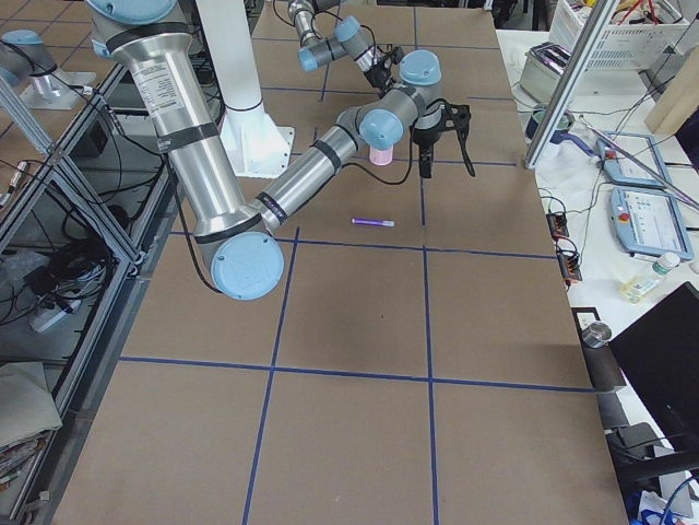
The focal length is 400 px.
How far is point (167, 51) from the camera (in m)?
0.56
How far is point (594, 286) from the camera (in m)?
1.28
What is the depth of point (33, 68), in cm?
159.6
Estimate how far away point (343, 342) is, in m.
1.06
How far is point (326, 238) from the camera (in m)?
1.26
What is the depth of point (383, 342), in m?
1.06
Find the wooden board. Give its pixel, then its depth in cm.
(680, 96), 158.9 cm
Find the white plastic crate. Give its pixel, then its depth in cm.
(637, 33), 184.5 cm
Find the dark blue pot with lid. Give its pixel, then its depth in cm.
(561, 133), 162.8 cm
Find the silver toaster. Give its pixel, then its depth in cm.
(545, 63), 174.0 cm
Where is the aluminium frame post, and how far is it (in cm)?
(572, 81), 115.3 cm
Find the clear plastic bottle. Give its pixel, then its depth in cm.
(632, 291), 122.3 cm
